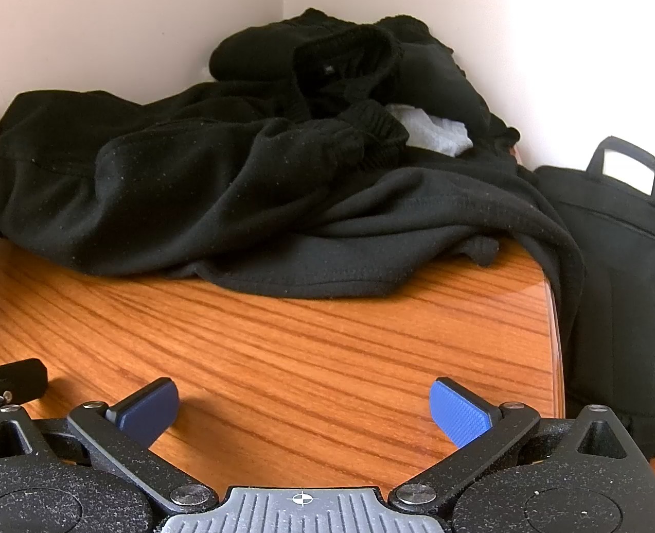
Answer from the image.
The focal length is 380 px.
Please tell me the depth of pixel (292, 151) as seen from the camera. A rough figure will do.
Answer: 196 millimeters
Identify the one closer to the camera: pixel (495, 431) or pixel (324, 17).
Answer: Pixel (495, 431)
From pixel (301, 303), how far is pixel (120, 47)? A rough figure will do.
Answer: 330 millimeters
